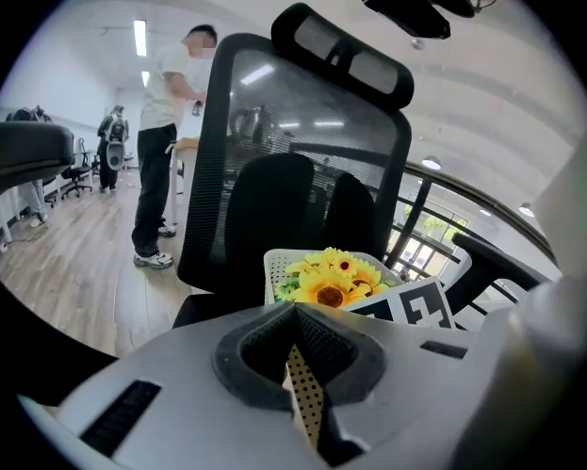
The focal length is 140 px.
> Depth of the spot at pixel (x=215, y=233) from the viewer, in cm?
Looks like 22.3 cm.
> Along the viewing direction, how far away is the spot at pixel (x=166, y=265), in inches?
It's 32.5 in away.
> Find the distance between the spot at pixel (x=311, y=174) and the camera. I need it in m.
The spot at pixel (x=311, y=174) sits about 0.251 m away.
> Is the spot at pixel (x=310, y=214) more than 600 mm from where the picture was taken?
no
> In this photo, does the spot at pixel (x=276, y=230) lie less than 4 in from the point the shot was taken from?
no
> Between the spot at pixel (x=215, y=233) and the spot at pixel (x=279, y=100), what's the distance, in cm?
About 26.7 cm apart.
